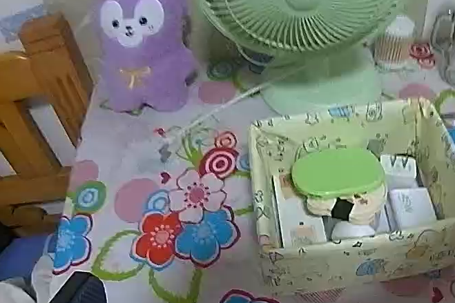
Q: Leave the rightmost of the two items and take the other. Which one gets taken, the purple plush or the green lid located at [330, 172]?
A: the purple plush
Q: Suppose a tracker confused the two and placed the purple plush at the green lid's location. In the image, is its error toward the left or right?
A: right
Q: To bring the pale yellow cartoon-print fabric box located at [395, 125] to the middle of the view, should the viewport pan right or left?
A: right
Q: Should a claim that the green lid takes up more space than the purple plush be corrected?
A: yes
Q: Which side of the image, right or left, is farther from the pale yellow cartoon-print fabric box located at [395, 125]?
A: left
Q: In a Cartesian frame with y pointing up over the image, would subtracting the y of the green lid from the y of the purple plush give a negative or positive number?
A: positive
